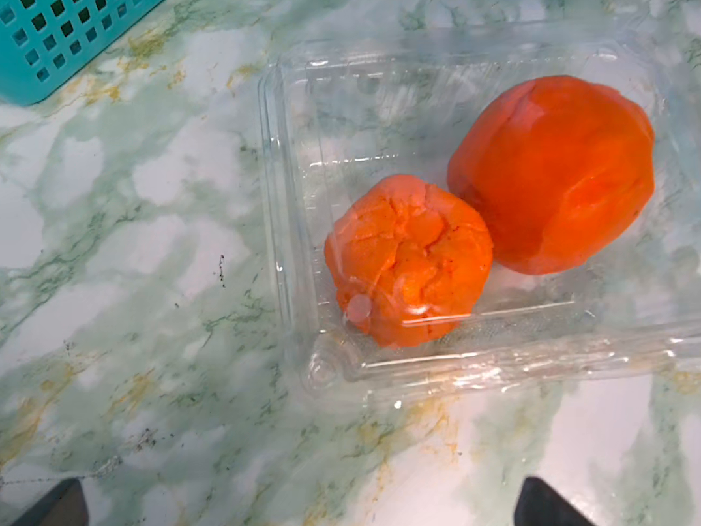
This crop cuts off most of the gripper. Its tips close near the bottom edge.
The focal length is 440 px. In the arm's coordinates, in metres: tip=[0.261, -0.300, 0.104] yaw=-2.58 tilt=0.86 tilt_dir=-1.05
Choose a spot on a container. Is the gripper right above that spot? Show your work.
Container: at (369, 109)
Spot straight below the gripper: (282, 473)
Gap right in the picture ≈ 0.047 m
Gap up in the picture ≈ 0.172 m
Picture right, in the arm's axes = (cos(yaw), sin(yaw)) = (cos(-2.58), sin(-2.58)) = (-0.846, -0.533)
Picture up, in the arm's axes = (-sin(yaw), cos(yaw)) = (0.533, -0.846)
Move = gap right × picture right + gap up × picture up = 0.047 × (-0.846, -0.533) + 0.172 × (0.533, -0.846) = (0.052, -0.171) m
New position = tip + move = (0.261, -0.300) + (0.052, -0.171) = (0.313, -0.471) m
Distance to move = √(0.052² + (-0.171)²) = 0.179 m
Lined up (within 0.02 m)? 0.179 ≥ 0.02, so no
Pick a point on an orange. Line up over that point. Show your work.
Orange: at (551, 164)
Spot straight below the gripper: (282, 473)
Gap right in the picture ≈ 0.095 m
Gap up in the picture ≈ 0.099 m
Picture right, in the arm's axes = (cos(yaw), sin(yaw)) = (cos(-2.58), sin(-2.58)) = (-0.846, -0.533)
Picture up, in the arm's axes = (-sin(yaw), cos(yaw)) = (0.533, -0.846)
Move = gap right × picture right + gap up × picture up = 0.095 × (-0.846, -0.533) + 0.099 × (0.533, -0.846) = (-0.028, -0.134) m
New position = tip + move = (0.261, -0.300) + (-0.028, -0.134) = (0.233, -0.434) m
Distance to move = √((-0.028)² + (-0.134)²) = 0.137 m
Lined up to begin with (within 0.02 m)? 0.137 ≥ 0.02, so no
